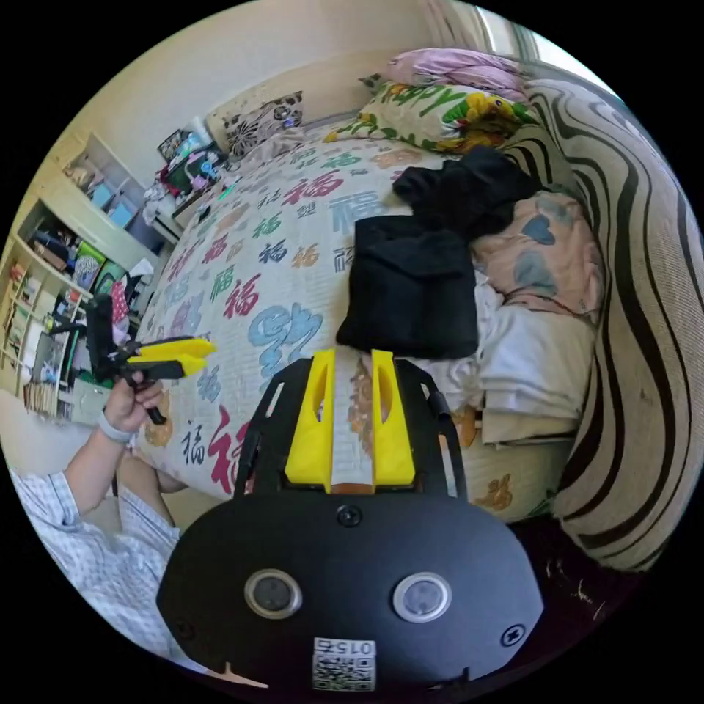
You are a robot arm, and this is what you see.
Tell me if pixel [229, 279] is nearer to the camera than 40in. -> yes
Tell me if pixel [452, 193] is nearer to the camera than 7in. -> no
Tell me if pixel [295, 353] is nearer to the camera than 17in. -> yes
